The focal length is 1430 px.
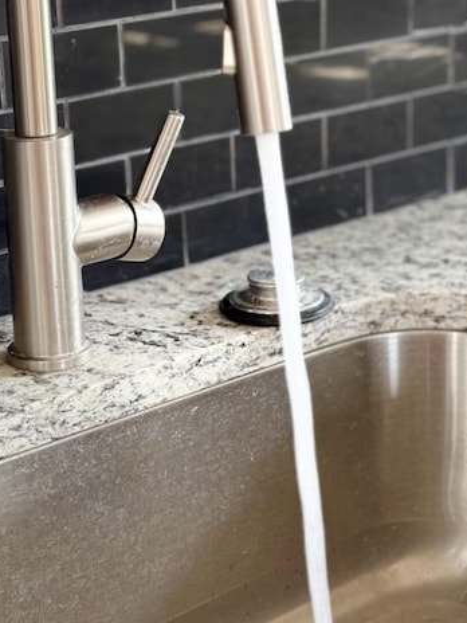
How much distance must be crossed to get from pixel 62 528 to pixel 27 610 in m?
0.06

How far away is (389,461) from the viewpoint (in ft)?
3.95

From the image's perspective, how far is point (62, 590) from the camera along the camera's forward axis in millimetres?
1033

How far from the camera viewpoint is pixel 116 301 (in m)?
1.18

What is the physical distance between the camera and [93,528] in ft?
3.41

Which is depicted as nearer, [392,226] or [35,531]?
[35,531]

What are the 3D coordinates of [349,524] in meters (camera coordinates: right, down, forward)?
(0.10, 0.18, 1.19)

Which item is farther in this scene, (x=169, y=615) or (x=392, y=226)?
(x=392, y=226)

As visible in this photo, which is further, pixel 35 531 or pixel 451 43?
pixel 451 43

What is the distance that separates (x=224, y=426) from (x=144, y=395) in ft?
0.28

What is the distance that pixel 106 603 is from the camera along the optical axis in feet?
3.47

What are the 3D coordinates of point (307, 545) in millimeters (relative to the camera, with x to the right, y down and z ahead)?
(44, 138, 856)

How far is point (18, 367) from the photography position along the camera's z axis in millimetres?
1053

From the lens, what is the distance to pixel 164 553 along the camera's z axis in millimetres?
1082

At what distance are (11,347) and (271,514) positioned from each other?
0.25 m

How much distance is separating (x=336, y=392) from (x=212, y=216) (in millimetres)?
213

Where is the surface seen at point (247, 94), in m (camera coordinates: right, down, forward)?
(0.01, -0.12, 0.78)

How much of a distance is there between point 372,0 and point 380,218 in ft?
0.69

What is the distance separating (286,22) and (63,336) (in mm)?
392

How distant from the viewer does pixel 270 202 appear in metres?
0.83

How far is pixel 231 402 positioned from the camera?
3.61 feet
